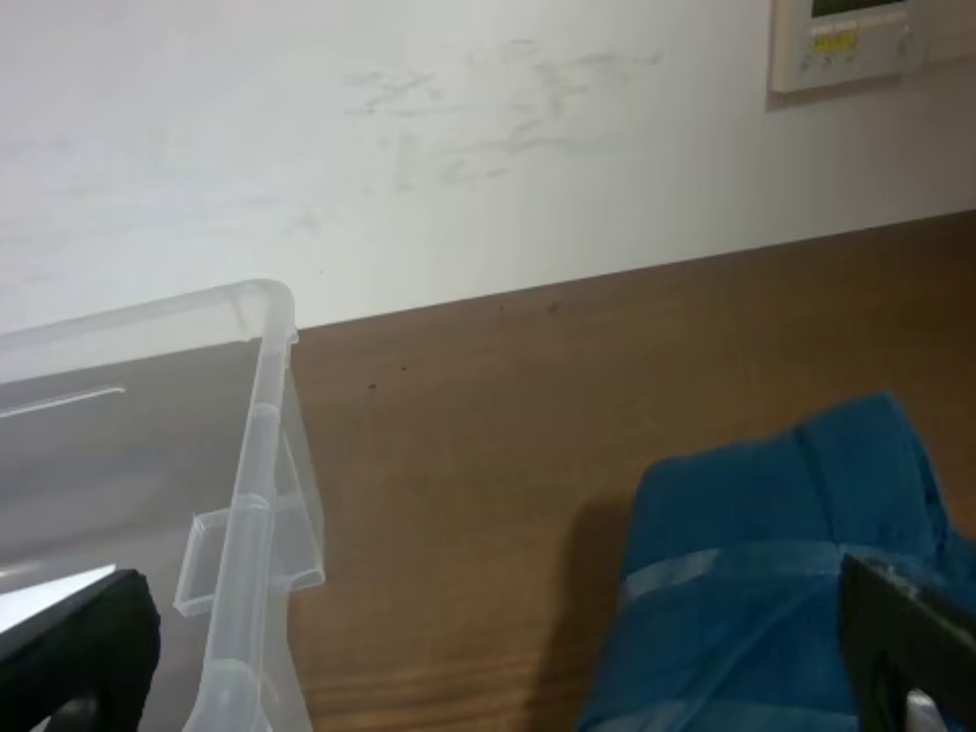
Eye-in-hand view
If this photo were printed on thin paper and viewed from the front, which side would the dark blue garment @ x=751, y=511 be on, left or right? right
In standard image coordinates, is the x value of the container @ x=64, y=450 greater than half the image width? no
